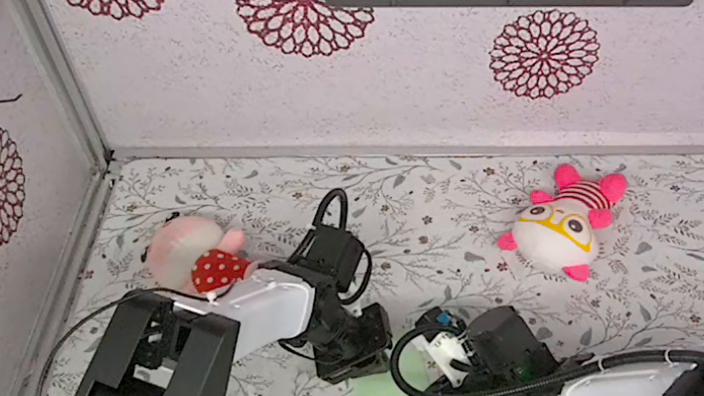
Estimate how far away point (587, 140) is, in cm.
128.4
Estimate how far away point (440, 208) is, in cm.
117.0
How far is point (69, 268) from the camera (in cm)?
115.0
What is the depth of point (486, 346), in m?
0.79
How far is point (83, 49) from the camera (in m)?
1.12
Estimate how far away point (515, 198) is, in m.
1.18
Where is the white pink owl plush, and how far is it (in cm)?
(558, 233), 103.0 cm
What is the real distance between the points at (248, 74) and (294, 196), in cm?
20.4
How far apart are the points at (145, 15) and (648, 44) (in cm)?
75.5
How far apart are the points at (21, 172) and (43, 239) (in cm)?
10.7
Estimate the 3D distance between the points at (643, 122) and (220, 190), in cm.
71.7
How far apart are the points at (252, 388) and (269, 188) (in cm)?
35.7
